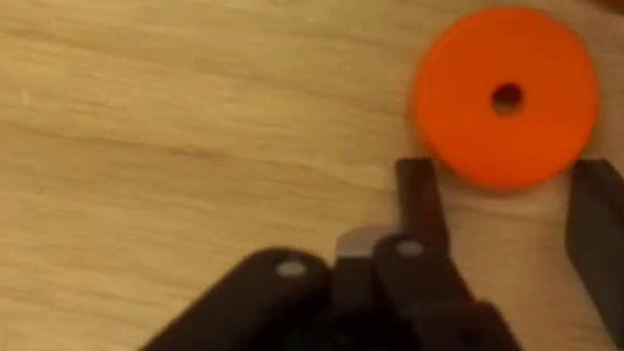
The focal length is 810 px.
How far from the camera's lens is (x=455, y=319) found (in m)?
0.101

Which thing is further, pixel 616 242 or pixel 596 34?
pixel 596 34

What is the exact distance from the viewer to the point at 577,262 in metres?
0.164

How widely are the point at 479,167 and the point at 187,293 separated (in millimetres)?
68

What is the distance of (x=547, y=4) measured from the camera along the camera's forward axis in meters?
0.165

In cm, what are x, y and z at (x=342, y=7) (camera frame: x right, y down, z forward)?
(0.6, -3.5, 16.7)

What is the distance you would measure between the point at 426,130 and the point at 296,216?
0.112ft

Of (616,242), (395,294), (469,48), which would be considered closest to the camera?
(395,294)

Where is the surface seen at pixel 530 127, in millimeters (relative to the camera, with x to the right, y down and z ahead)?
(45, -10, 162)

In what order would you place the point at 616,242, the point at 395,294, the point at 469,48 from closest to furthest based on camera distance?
1. the point at 395,294
2. the point at 616,242
3. the point at 469,48

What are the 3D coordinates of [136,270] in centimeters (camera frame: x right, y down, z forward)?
(-3.8, 2.0, 17.9)

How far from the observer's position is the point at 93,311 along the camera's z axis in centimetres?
18.1

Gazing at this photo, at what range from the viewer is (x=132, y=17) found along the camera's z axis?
17.0 centimetres

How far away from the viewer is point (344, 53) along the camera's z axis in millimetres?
169

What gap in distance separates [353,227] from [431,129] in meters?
0.028

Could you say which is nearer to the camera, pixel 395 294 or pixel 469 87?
pixel 395 294

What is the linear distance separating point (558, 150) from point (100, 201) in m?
0.097

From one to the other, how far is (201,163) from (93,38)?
0.035 meters

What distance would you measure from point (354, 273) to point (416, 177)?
3.2 centimetres

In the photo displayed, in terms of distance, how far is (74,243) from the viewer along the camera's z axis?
178 millimetres

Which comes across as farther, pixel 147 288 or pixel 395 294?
pixel 147 288

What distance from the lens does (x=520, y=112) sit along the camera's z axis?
16.2 centimetres

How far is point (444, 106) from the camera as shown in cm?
16.2
